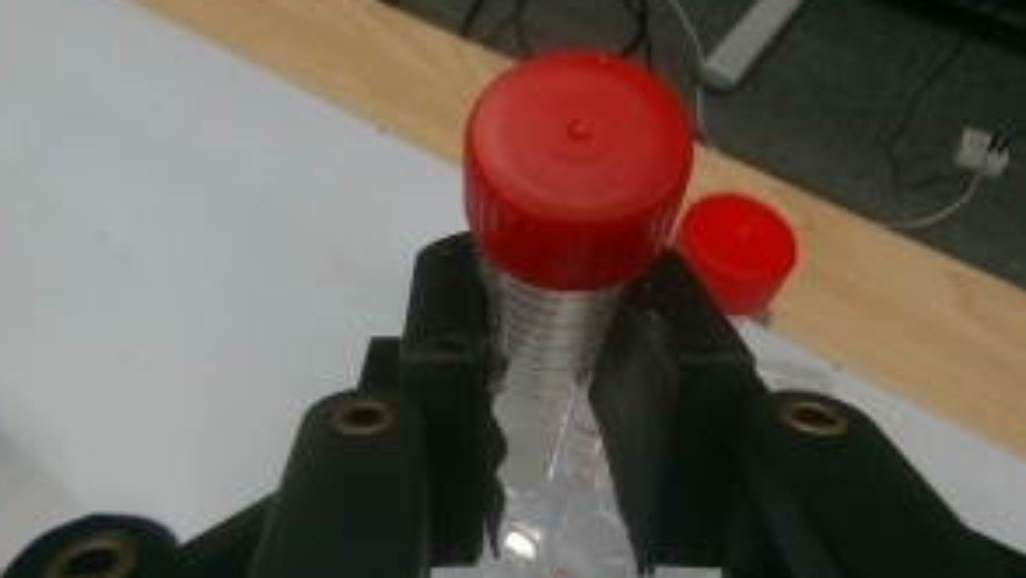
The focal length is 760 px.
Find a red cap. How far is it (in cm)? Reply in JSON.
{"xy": [579, 131], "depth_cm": 5.7}
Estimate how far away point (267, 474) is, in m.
0.234
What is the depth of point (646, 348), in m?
0.079
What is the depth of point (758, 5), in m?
1.438
